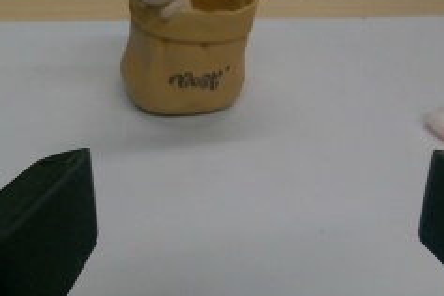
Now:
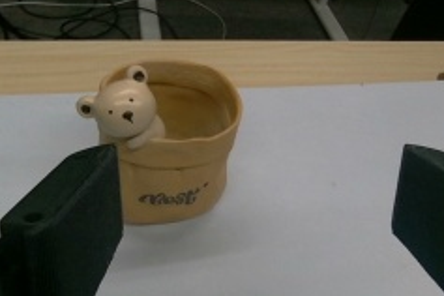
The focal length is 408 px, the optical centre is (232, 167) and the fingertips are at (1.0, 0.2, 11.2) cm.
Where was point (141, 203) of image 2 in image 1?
[170, 85]
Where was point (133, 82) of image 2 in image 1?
out of view
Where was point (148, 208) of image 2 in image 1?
[176, 92]
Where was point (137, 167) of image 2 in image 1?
[167, 42]
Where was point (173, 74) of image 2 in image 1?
out of view
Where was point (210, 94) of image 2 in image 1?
out of view
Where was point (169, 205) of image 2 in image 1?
[195, 88]
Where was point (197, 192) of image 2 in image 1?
[220, 75]
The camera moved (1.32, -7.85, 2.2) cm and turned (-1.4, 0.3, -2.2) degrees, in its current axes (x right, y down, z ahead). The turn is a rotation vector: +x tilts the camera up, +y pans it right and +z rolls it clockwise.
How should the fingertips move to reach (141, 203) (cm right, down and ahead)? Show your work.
Match in image 1: (170, 85)
Lens distortion: small
Without the rotation = (170, 85) rotated by (1.4, -0.3, 2.2) degrees = (171, 72)
Shift in y = 72 − 203 = -131 px
Pixels from centre = 72 − 167 = -95 px
Depth = (focal length × move down − pixels from centre × move ahead) / shift = (408 × (-7.85) − (-95) × 2.2) / (-131) = (-3202.8 − (-209)) / (-131) = -2993.8 / (-131) = 22.9 cm
Right of the camera = (x − centre x) × depth / focal length = (141 − 232) × 22.9 / 408 = -5.1 cm
Down from the camera = (y − centre y) × depth / focal length = (203 − 167) × 22.9 / 408 = 2.0 cm
From the fingertips = (right, down, depth) − fingertips = (-5.1, 2.0, 22.9) − (1.0, 0.2, 11.2) = (-6.1, 1.8, 11.7) cm
Between the fingers? no
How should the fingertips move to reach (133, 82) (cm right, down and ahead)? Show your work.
Match in image 1: out of view, so can't triangulate
Depth by eye ≈ 18.3 cm
Right of the camera = (x − centre x) × depth / focal length = (133 − 232) × 18.3 / 408 = -4.4 cm
Down from the camera = (y − centre y) × depth / focal length = (82 − 167) × 18.3 / 408 = -3.8 cm
From the fingertips = (right, down, depth) − fingertips = (-4.4, -3.8, 18.3) − (1.0, 0.2, 11.2) = (-5.4, -4.0, 7.1) cm
Between the fingers? no
